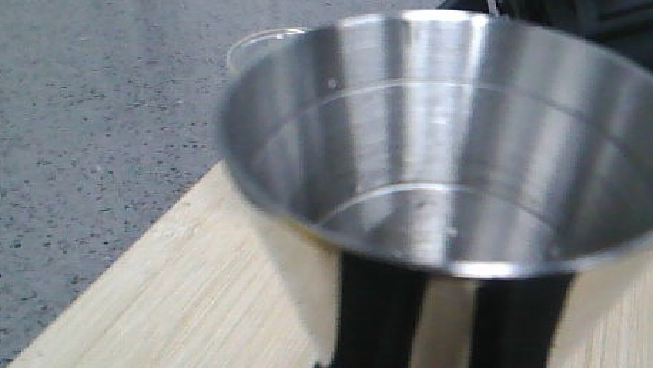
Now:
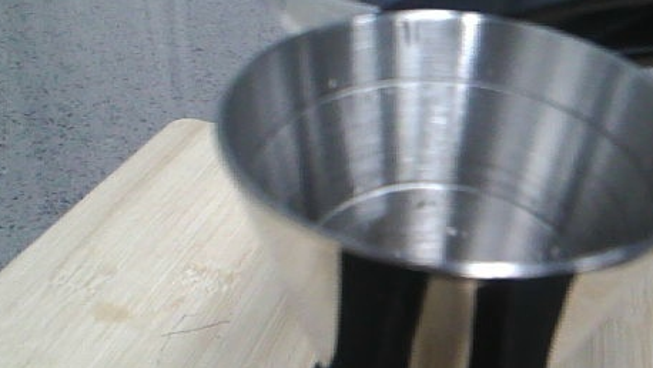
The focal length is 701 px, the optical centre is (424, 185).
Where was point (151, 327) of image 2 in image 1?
hidden
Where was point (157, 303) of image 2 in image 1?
hidden
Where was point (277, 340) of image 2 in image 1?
hidden
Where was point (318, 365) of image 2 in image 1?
on the gripper
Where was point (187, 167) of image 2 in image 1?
hidden
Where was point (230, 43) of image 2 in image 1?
out of view
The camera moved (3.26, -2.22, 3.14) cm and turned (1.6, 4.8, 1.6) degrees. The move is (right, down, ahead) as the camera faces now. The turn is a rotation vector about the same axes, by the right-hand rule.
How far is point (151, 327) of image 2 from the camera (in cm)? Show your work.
In image 1: hidden, so can't triangulate
Estimated depth ≈ 22.4 cm
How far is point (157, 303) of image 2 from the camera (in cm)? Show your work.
In image 1: hidden, so can't triangulate
Estimated depth ≈ 23.3 cm
